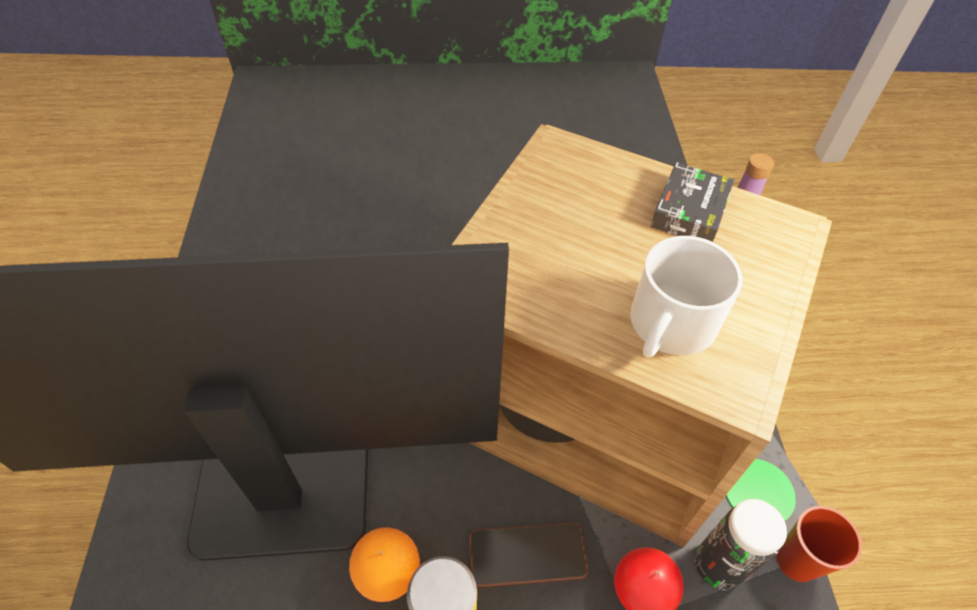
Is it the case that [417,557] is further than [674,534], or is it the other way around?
[674,534]

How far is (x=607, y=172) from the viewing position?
0.811m

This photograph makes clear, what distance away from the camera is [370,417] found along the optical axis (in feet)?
2.398

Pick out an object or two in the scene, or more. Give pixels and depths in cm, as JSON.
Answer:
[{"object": "monitor", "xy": [254, 376], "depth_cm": 64.6}, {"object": "phone", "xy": [527, 554], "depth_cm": 82.8}]

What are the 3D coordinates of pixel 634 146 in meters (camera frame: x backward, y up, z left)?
(-1.316, 0.314, -0.289)

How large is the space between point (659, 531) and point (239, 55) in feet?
4.143

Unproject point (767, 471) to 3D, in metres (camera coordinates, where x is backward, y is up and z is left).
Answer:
(-0.903, -0.226, -0.378)

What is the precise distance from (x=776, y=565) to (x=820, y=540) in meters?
0.062

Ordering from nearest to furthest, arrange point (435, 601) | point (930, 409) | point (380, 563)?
point (435, 601)
point (380, 563)
point (930, 409)

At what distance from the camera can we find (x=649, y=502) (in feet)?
2.838

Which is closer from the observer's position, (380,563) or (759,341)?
(759,341)

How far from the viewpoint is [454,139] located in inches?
51.85

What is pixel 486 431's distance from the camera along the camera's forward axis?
30.76 inches

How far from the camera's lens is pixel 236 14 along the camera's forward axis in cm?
136.1

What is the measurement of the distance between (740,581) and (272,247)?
0.864m

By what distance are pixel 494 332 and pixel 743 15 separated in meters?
2.730

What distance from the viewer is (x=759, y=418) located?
613 mm

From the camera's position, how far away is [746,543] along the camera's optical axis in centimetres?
70.0
